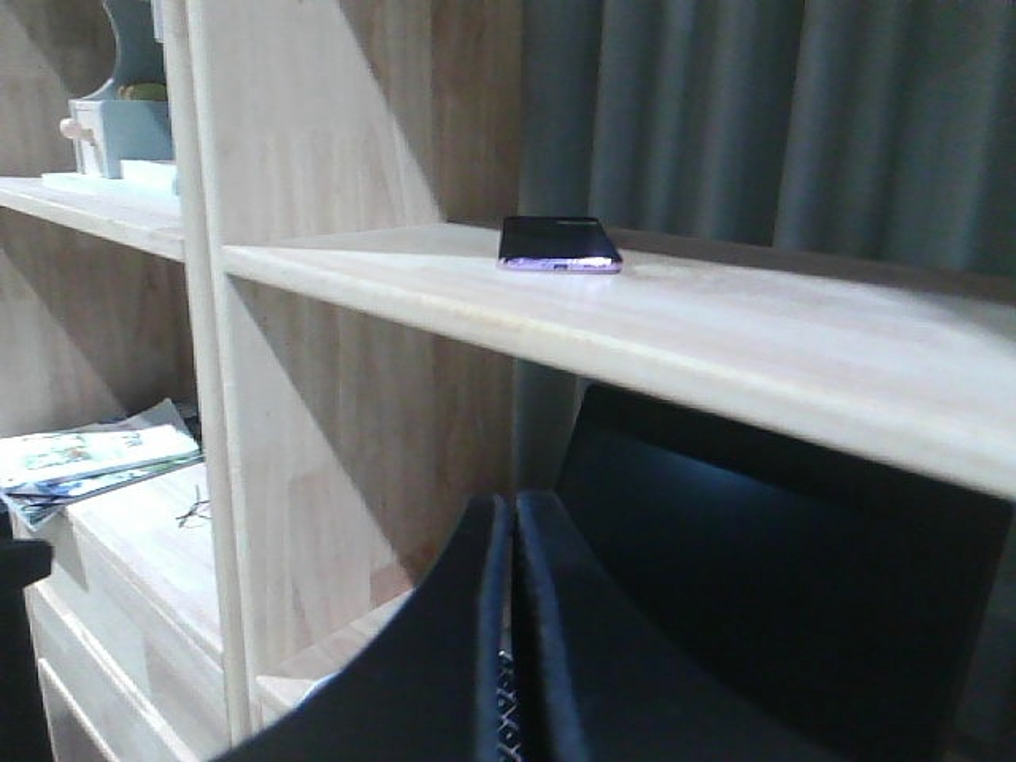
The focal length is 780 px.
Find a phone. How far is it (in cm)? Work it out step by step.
Location: (559, 245)
Edge pixels: (501, 242), (613, 245)
Size in the image = sqrt((613 - 501)^2 + (245 - 242)^2) = 112 px
True size: about 7.4 cm
Depth = focal length * true size / size in the image = 780 * 7.4 / 112 = 51.5 cm
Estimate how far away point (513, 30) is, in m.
0.68
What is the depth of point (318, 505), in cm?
61.6
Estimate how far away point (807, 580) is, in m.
0.53
